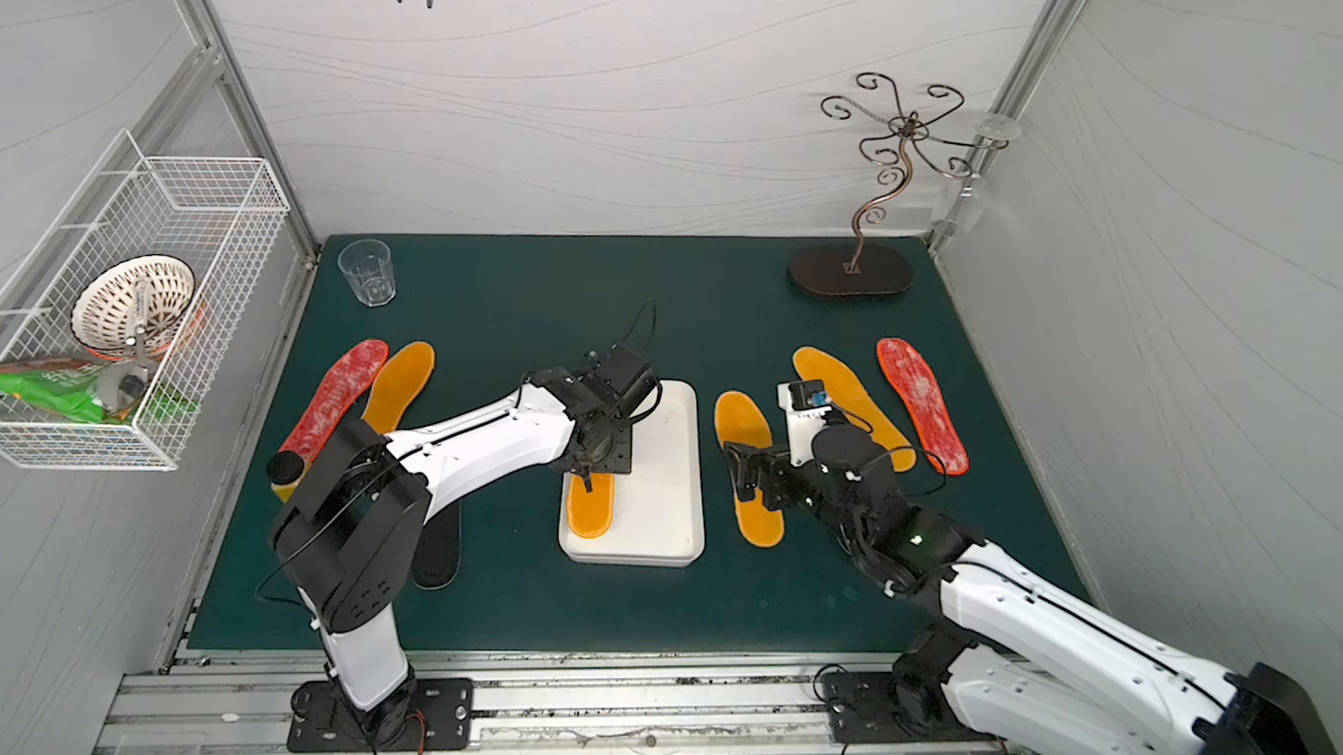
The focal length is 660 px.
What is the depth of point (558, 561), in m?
0.855
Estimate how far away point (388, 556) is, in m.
0.457
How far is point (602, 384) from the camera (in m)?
0.709
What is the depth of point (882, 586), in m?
0.603
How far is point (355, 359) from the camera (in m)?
1.070
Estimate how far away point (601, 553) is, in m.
0.846
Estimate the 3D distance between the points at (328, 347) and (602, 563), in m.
0.561
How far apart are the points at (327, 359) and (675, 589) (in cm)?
63.9
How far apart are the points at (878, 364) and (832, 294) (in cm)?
14.7
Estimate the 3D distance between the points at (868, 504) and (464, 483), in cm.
37.2
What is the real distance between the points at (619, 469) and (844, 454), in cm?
28.7
